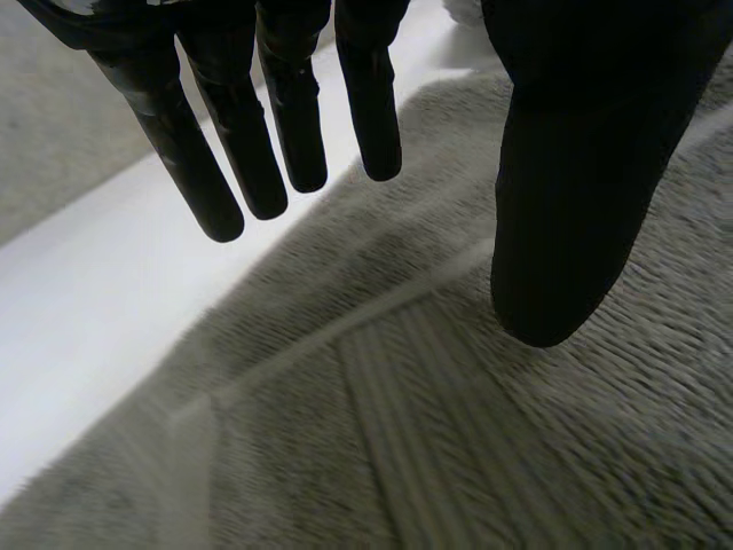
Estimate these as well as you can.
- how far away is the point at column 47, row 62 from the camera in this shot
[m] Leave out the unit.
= 0.500
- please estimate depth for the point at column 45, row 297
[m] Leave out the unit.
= 0.356
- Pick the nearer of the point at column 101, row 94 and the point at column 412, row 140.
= point at column 412, row 140
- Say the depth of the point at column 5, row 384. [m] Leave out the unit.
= 0.277
